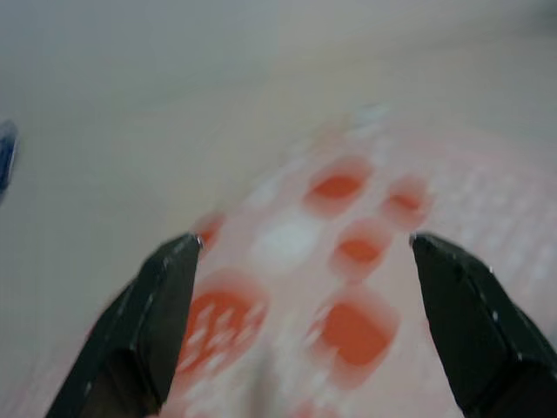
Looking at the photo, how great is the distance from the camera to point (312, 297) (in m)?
0.268

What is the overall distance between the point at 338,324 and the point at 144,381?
0.202 meters

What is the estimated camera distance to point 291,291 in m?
0.273

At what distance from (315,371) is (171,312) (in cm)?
17.9

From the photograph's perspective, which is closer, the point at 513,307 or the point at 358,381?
the point at 513,307

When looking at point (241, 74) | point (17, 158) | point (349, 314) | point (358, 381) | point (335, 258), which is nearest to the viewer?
point (358, 381)

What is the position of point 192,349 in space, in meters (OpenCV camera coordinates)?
(-0.065, 0.102, 0.254)

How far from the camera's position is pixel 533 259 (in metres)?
0.301

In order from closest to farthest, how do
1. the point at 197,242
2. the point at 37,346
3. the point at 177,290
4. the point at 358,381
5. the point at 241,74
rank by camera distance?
the point at 177,290 → the point at 197,242 → the point at 358,381 → the point at 37,346 → the point at 241,74

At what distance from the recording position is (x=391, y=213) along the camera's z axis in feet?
1.055

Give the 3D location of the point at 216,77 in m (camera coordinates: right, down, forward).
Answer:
(-0.151, -0.301, 0.800)

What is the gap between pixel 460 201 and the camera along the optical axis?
0.334m

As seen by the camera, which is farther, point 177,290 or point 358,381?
point 358,381

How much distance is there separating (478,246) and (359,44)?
27.94 inches

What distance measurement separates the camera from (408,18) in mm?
856

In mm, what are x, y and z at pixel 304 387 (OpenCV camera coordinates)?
(14, 116, 229)

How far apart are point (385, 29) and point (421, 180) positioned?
659 mm

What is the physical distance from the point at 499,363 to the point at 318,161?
1.089ft

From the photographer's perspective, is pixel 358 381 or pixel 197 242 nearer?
pixel 197 242

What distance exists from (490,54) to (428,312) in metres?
1.042

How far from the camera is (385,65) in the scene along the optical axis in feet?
2.841

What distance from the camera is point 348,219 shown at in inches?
12.48

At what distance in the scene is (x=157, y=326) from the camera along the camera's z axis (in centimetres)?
7.5
